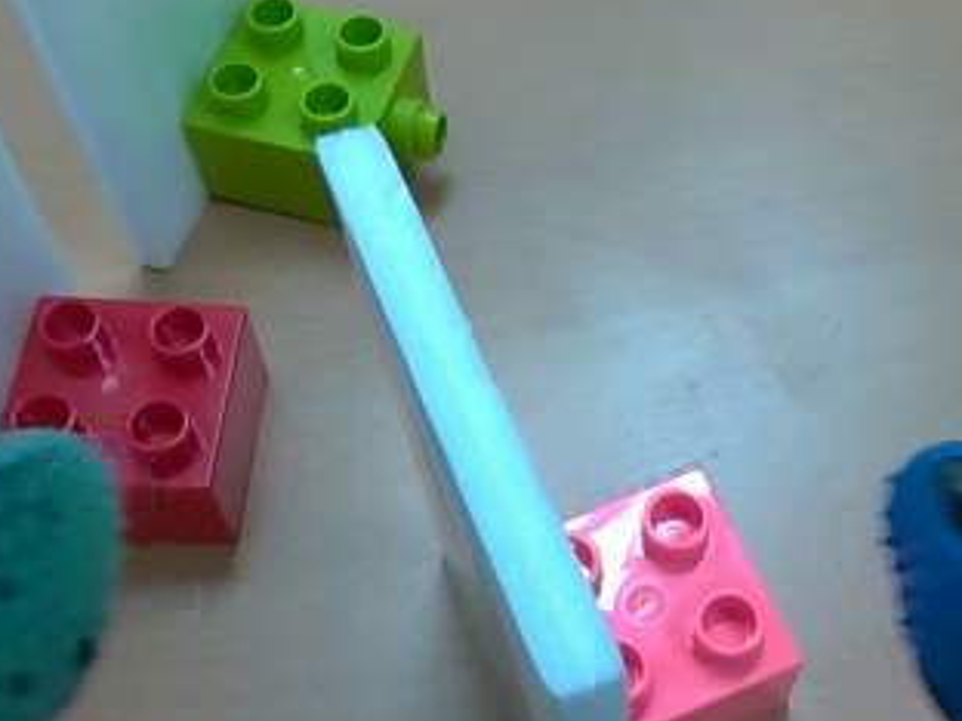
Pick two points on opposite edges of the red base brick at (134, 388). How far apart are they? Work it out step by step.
Real size ≈ 3.6 cm
Opposite edges: (128, 540), (138, 303)
Size in the image = √((138 - 128)² + (540 - 303)²) = 237 px
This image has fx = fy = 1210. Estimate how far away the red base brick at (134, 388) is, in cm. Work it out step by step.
Distance from the camera = focal length × real size / size in the image = 1210 × 3.6 / 237 = 18.4 cm
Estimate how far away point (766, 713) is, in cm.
17.8
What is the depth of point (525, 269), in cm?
21.5
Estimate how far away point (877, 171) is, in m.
0.227
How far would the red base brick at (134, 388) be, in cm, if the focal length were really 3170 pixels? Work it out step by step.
Distance from the camera = focal length × real size / size in the image = 3170 × 3.6 / 237 = 48.2 cm
